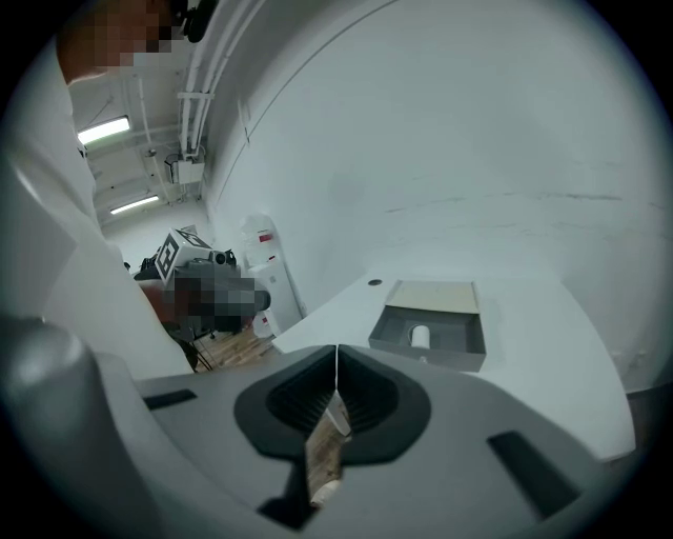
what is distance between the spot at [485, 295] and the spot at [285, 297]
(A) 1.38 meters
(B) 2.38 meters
A
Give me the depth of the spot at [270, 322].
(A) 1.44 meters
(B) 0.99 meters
A
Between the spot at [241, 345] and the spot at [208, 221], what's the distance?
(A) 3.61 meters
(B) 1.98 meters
A
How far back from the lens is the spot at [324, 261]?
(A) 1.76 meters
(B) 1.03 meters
B
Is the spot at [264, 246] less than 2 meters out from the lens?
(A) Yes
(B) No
A
